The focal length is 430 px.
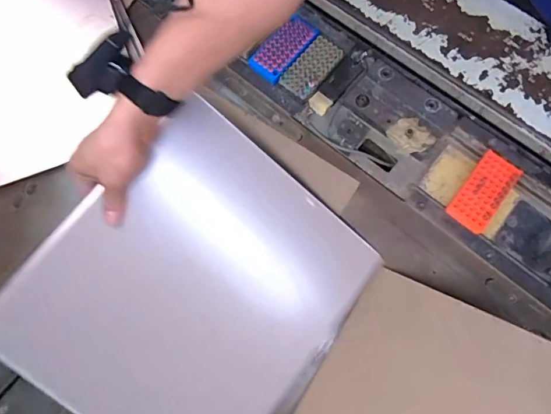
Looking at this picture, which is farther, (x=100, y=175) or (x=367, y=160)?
(x=367, y=160)

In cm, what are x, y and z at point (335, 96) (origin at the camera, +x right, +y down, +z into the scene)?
(9.5, -17.6, 65.3)

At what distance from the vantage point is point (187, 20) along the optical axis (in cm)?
36.6

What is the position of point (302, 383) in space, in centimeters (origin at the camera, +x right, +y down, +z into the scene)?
(3.6, 21.5, 56.5)

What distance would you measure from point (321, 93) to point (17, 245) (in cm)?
50.1

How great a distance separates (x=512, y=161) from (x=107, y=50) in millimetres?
549

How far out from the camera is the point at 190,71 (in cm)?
40.7

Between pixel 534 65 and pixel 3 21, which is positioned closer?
pixel 534 65

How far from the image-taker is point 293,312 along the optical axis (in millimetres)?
680

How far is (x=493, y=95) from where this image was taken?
55.9 centimetres

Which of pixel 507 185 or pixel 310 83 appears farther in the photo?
pixel 310 83

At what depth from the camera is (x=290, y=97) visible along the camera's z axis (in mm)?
641

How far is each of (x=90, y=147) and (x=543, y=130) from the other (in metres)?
0.560

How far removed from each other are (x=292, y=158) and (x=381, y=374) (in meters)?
0.327

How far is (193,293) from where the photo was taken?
66.2 centimetres

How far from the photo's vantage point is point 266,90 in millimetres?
652

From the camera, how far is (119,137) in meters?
0.439

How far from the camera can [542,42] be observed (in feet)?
1.862

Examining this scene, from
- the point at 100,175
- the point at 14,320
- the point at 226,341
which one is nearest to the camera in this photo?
the point at 100,175

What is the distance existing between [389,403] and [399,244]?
208 mm

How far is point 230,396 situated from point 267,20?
48.0 cm

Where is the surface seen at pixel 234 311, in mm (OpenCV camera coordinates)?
(-58, 151, 670)

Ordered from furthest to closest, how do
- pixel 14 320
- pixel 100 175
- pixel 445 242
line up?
pixel 445 242 > pixel 14 320 > pixel 100 175
